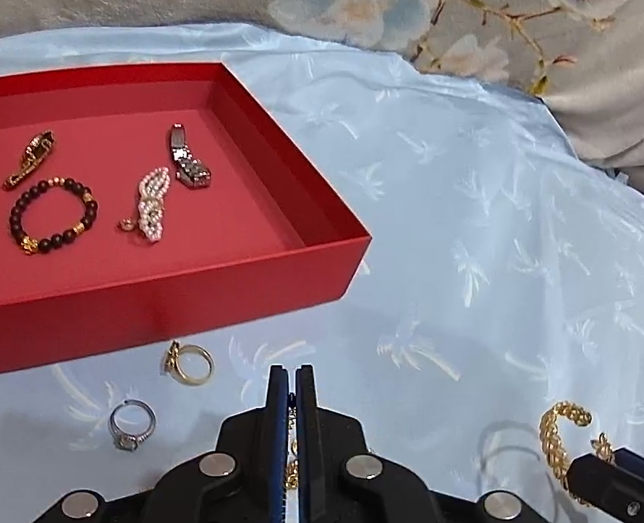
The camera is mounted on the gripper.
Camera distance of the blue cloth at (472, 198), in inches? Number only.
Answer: 15.1
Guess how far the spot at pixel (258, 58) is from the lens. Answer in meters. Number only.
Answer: 0.425
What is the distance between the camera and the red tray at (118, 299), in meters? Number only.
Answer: 0.171
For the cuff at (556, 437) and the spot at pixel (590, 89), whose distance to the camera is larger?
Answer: spot at pixel (590, 89)
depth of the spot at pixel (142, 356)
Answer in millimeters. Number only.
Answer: 199
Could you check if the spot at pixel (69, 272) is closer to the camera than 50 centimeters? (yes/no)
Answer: yes
